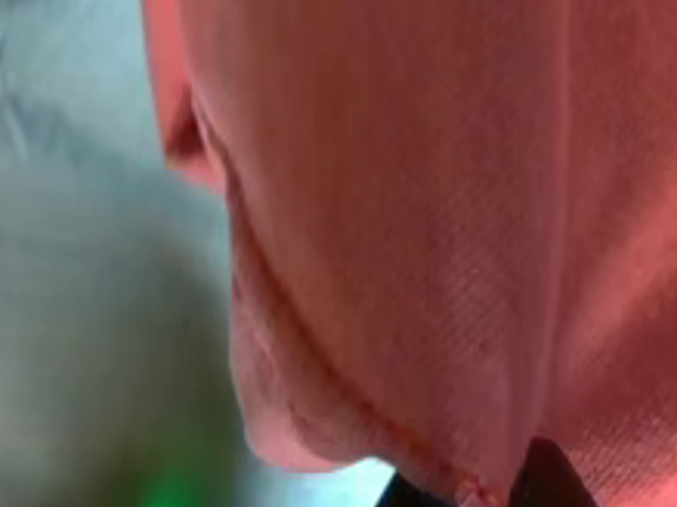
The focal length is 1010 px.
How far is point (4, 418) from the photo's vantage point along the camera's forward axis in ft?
0.783

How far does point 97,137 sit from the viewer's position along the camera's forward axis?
0.195 meters

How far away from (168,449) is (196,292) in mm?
46

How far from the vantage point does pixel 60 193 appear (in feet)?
0.666

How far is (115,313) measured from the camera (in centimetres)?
22.0

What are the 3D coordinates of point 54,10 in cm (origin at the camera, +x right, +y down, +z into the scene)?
(-4.9, -4.3, 18.0)

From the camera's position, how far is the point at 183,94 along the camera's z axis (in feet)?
0.612

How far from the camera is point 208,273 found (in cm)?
21.3

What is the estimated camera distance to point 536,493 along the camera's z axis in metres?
0.080

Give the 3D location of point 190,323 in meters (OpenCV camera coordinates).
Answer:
(-0.030, 0.014, 0.221)

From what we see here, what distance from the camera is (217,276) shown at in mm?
214

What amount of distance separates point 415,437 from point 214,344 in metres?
0.137

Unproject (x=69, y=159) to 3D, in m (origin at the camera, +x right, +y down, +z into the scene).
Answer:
(-0.050, -0.018, 0.198)

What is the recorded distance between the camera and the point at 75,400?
23.5cm
